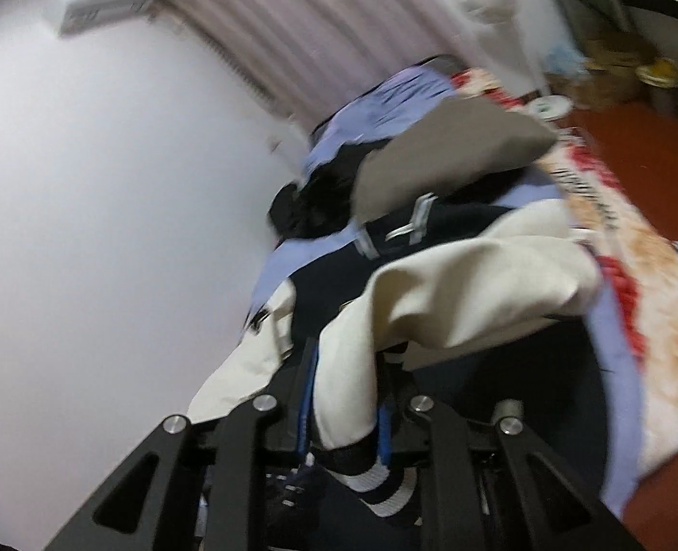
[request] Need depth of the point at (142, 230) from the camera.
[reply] About 0.842 metres from the camera.
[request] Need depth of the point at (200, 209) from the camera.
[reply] About 1.056 metres from the camera.
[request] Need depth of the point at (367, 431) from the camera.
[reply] About 0.080 metres from the camera.
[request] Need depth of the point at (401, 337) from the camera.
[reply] About 0.107 metres from the camera.
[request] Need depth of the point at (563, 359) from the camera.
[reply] About 0.246 metres from the camera.
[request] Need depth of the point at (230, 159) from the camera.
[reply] About 1.255 metres from the camera.
